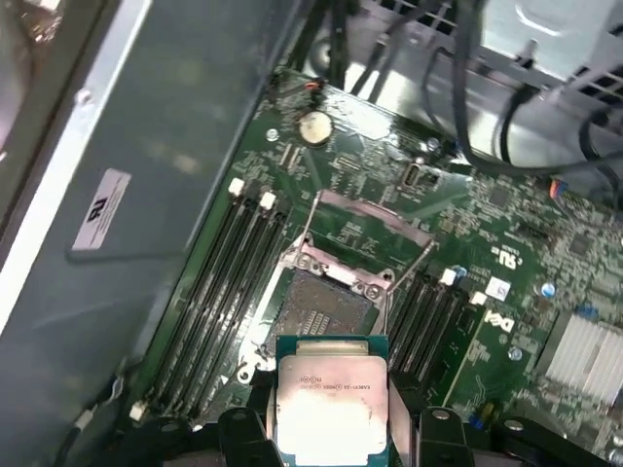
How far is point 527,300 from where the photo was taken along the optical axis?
9.48 inches

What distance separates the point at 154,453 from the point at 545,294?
9.26 inches

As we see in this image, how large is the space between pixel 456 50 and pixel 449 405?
0.203 m

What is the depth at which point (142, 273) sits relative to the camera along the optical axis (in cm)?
19.4

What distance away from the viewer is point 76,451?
203 mm

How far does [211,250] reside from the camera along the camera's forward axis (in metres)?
0.241

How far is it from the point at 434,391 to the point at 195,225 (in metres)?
0.174

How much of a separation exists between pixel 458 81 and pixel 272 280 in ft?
0.497

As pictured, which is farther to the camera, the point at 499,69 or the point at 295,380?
the point at 499,69

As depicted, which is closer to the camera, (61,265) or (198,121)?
(61,265)

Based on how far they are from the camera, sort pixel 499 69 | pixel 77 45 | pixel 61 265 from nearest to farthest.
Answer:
pixel 77 45, pixel 61 265, pixel 499 69

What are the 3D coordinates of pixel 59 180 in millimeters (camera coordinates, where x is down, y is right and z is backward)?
(-15, -63, -97)

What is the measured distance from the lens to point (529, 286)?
0.241 m

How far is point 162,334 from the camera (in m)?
0.247

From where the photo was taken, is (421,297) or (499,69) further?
(421,297)

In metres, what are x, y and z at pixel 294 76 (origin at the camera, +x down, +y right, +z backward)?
(-0.104, -0.010, -0.246)

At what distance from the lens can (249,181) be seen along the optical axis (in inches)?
9.69

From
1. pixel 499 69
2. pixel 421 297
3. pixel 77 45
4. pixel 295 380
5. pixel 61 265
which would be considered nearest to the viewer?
pixel 77 45

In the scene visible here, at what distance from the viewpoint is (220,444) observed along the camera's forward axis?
0.314 feet

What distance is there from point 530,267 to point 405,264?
78mm

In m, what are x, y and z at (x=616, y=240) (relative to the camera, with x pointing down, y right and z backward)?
(0.001, 0.193, -0.240)

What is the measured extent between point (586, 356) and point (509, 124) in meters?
0.151

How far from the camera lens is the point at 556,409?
240 mm
